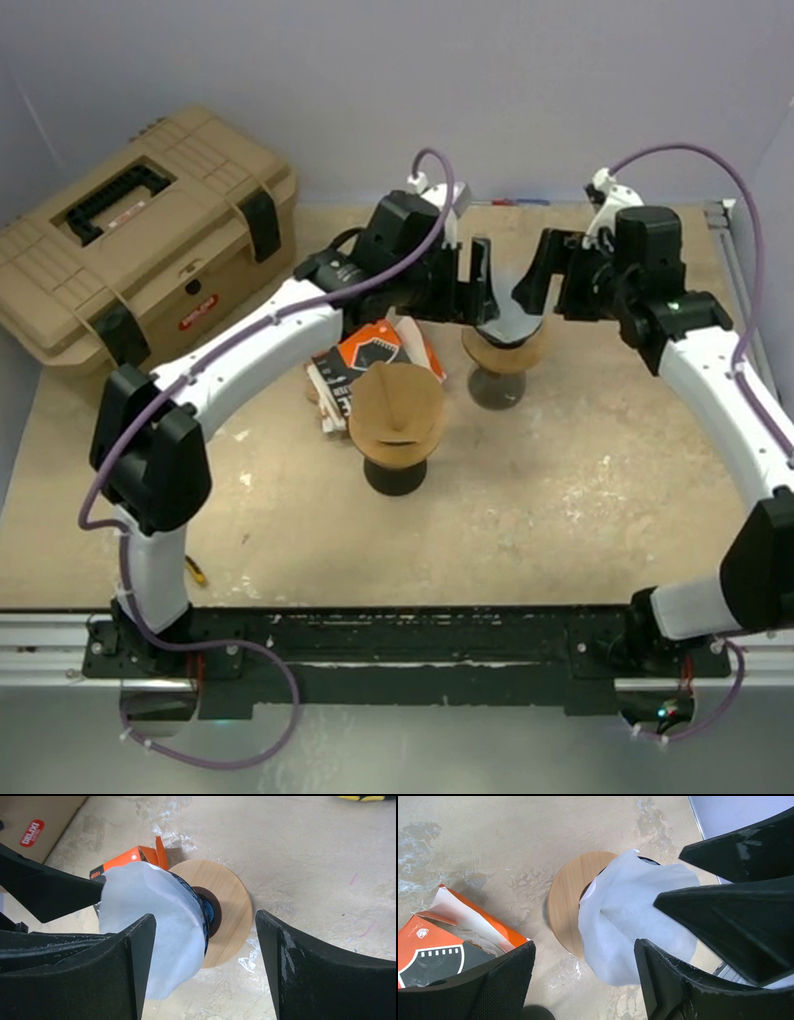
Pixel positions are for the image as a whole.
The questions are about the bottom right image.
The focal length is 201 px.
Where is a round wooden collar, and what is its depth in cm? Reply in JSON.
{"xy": [563, 908], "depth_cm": 19.5}
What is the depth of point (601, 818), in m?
0.375
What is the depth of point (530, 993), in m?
0.314
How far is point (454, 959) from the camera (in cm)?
22.7
